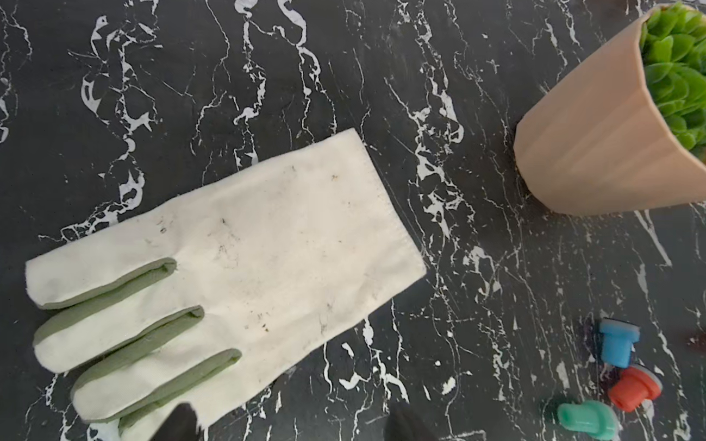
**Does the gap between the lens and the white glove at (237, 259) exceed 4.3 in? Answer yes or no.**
Yes

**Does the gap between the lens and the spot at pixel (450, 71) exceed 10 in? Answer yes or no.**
Yes

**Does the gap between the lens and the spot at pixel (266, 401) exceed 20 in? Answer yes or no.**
No

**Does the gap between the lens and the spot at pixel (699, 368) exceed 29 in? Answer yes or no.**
No

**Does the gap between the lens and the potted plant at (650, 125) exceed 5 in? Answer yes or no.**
Yes

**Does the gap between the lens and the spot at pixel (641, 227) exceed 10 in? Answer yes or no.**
Yes

